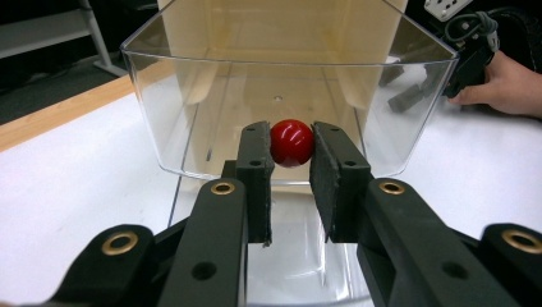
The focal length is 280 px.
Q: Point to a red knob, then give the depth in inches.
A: x=292, y=141, 4.3in
